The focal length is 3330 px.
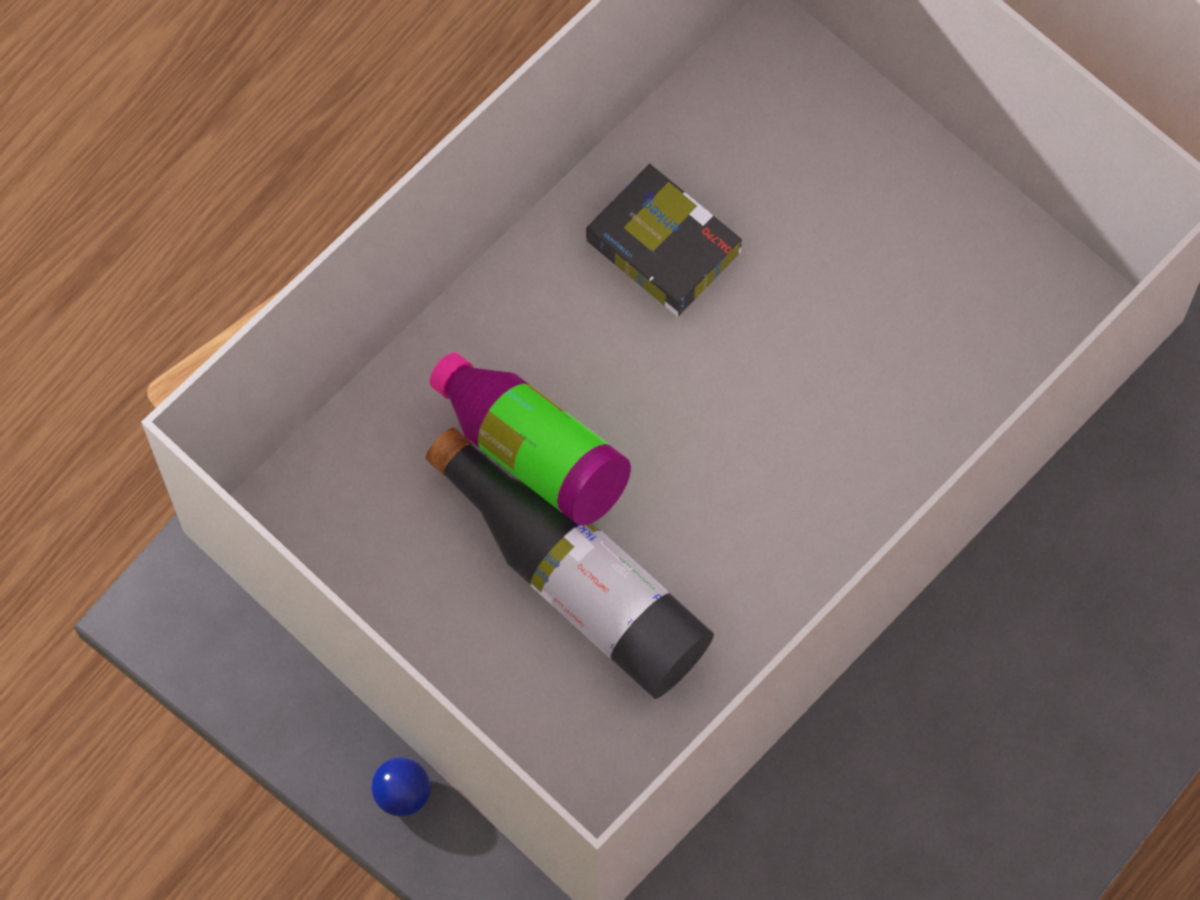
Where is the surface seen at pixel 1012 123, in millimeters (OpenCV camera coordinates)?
(288, -228, 2328)

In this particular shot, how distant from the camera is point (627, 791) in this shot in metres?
2.25

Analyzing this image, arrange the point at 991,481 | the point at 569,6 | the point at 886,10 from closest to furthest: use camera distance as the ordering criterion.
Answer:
the point at 991,481 < the point at 886,10 < the point at 569,6

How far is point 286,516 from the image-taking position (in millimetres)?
2320

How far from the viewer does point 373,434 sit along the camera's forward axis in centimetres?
234.0

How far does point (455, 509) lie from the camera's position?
2.32 meters

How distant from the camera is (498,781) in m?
2.10

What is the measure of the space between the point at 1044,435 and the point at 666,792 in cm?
38.3

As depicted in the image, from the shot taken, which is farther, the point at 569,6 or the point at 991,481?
the point at 569,6

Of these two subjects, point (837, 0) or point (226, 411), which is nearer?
point (226, 411)

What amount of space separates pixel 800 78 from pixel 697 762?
1.941ft

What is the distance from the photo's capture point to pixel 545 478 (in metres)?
2.23

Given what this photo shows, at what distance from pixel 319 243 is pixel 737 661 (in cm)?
98.6

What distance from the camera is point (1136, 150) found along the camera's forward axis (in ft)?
7.27

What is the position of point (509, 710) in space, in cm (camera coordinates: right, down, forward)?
(-6.2, 17.7, 227.1)

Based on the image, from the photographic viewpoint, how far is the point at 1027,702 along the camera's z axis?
2275 mm

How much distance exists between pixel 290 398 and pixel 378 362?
3.81 inches
